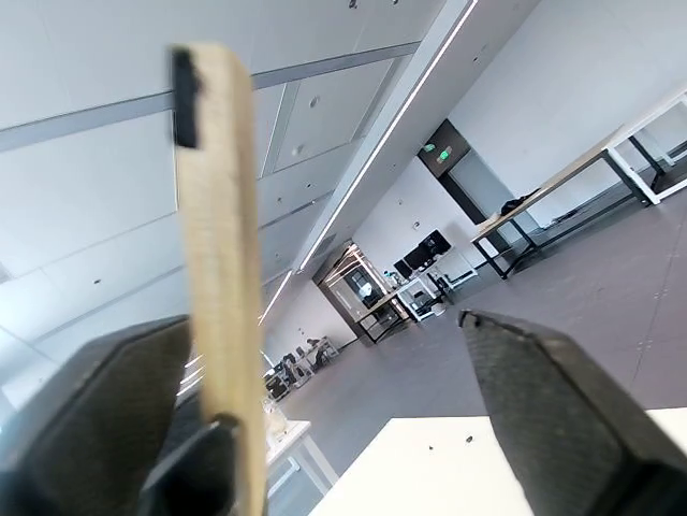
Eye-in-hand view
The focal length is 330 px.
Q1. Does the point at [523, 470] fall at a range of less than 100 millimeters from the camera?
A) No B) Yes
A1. B

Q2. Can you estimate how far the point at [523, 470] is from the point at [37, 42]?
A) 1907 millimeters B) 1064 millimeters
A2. A

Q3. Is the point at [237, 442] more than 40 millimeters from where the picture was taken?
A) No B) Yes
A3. B

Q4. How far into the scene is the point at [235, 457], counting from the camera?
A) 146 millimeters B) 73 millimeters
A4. B

